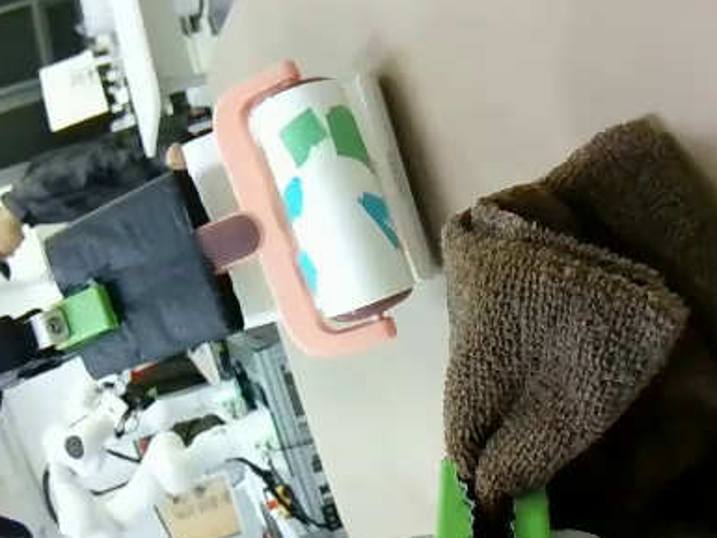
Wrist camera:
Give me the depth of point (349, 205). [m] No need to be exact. 0.29m.
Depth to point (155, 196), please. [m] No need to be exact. 0.30m.
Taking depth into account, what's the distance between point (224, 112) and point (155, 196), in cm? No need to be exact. 5cm.
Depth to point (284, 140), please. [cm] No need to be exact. 29cm.
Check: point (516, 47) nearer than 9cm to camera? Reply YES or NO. NO.
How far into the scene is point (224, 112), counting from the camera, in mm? 293mm.
